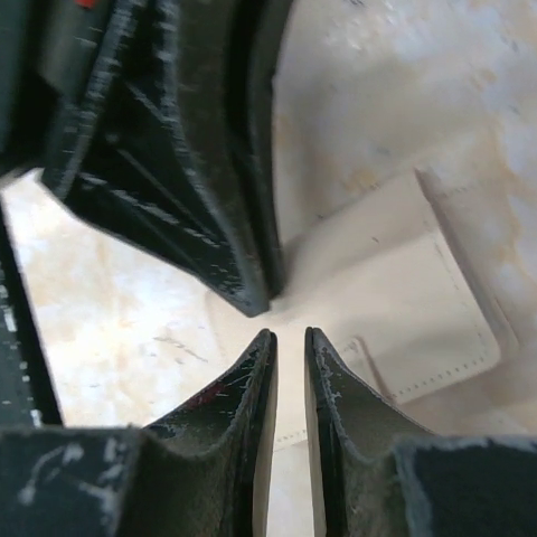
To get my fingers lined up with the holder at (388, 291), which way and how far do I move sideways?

1.4 in right.

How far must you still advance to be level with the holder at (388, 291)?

About 1.0 in.

